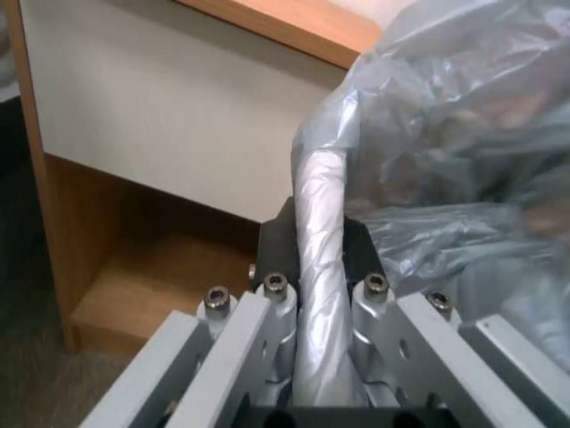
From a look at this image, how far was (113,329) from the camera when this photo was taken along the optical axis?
0.425m

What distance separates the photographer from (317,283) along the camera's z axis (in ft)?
0.339

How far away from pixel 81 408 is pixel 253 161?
0.385 metres

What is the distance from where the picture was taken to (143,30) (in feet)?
0.777

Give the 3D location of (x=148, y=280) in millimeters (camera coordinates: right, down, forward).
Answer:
(-238, 89, 493)

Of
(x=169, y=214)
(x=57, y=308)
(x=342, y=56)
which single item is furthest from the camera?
(x=169, y=214)

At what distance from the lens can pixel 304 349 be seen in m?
0.096

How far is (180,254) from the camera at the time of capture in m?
0.548

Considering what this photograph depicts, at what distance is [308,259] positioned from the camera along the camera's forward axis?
10.8 centimetres

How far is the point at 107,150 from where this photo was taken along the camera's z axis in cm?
28.7

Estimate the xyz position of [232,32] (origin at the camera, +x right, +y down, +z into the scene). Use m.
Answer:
(-0.044, -0.110, 0.234)

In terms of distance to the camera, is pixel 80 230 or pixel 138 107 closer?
pixel 138 107

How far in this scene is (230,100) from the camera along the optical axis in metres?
0.260

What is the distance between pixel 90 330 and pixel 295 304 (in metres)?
0.462

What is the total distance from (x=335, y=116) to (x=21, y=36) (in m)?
0.288

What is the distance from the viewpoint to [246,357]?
71 millimetres

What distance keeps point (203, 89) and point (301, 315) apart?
206 mm

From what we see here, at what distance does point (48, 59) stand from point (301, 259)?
28.2 centimetres

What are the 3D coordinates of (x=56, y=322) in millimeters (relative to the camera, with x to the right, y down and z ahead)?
(-380, 137, 468)

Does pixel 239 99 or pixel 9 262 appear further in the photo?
pixel 9 262

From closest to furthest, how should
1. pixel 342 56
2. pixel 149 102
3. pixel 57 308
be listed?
pixel 342 56
pixel 149 102
pixel 57 308

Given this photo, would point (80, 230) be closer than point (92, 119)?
No

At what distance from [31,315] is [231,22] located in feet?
1.654
